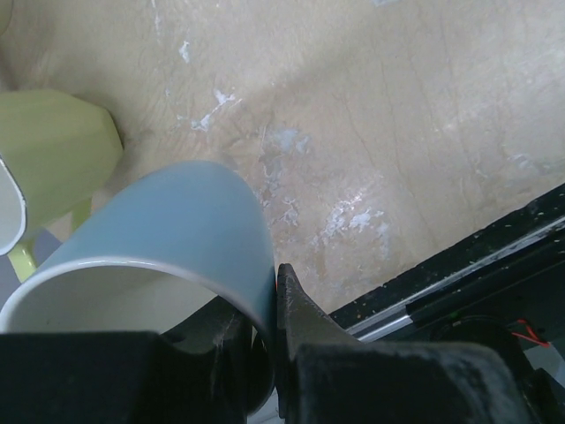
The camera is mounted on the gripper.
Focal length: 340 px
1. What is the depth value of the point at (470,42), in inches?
8.3 in
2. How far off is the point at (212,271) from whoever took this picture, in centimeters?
9.3 cm
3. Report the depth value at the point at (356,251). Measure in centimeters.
28.6 cm
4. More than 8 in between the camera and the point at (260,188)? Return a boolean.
True
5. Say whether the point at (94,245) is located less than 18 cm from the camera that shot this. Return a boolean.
True
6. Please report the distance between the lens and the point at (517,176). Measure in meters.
0.242 m
